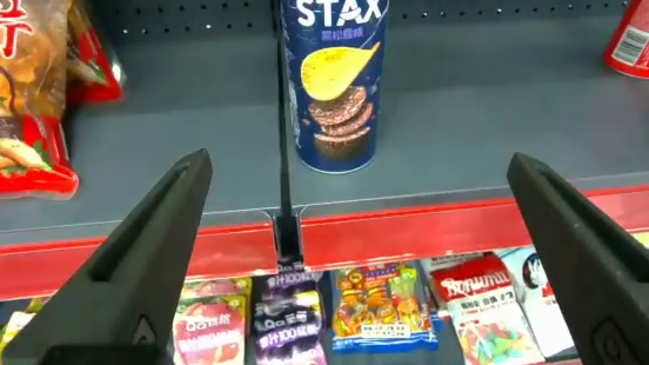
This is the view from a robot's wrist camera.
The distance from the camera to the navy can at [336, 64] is 232 millimeters.
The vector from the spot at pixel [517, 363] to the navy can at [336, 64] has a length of 580 millimeters.
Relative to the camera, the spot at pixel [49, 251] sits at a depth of 266 millimeters.
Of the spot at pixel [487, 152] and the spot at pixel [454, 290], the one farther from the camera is the spot at pixel [454, 290].
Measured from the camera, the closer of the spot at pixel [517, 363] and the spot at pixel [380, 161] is the spot at pixel [380, 161].
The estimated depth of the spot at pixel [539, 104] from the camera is 361 millimeters.
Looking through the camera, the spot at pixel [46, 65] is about 331 millimeters away.
